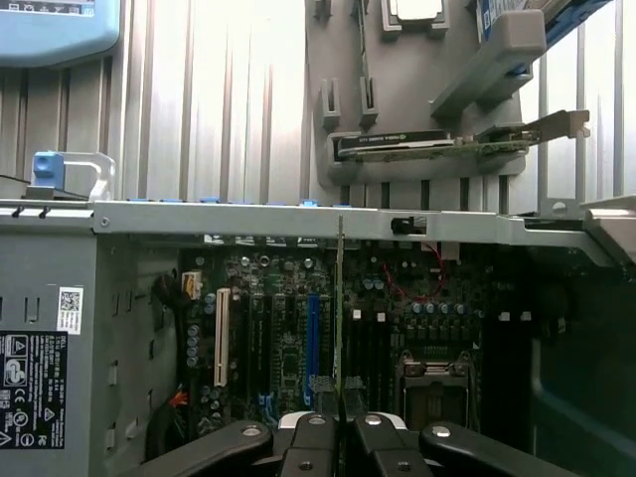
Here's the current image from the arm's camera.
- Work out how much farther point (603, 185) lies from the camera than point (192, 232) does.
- approx. 183 millimetres
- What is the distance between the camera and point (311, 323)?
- approx. 358 millimetres
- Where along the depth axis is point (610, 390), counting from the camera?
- approx. 278 millimetres
